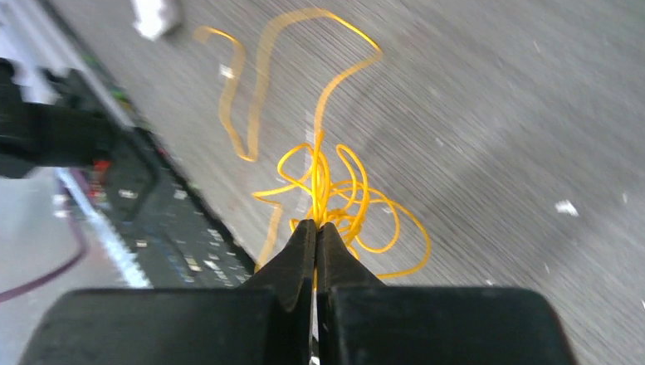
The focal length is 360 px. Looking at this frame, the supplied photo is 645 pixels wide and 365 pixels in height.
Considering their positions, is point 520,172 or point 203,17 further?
point 203,17

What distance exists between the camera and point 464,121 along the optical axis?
0.764 feet

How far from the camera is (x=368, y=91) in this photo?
26.2 cm

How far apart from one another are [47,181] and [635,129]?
585 mm

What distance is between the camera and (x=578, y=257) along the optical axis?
0.205 meters

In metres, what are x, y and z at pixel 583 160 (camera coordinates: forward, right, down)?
(0.204, 0.149, -0.013)

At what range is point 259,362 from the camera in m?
0.034

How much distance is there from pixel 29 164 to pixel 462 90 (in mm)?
365

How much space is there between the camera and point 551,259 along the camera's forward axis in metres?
0.211

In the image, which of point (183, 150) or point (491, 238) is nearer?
point (491, 238)

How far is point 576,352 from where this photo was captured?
0.205m

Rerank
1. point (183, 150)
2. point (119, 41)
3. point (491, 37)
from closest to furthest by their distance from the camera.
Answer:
1. point (491, 37)
2. point (183, 150)
3. point (119, 41)

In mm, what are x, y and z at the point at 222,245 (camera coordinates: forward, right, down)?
(325, -90, 58)

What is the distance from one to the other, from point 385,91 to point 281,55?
9.6 cm

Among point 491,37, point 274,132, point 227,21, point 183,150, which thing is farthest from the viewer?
point 183,150

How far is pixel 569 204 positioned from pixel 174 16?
360 mm

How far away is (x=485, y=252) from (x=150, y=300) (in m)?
0.230

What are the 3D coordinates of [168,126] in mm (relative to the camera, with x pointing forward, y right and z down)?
(358, -154, -56)

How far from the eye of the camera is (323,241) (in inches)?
4.57

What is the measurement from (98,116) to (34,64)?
0.616 feet

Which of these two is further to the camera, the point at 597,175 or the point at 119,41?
the point at 119,41

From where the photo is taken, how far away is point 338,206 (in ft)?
0.890

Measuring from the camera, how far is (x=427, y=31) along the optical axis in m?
0.243
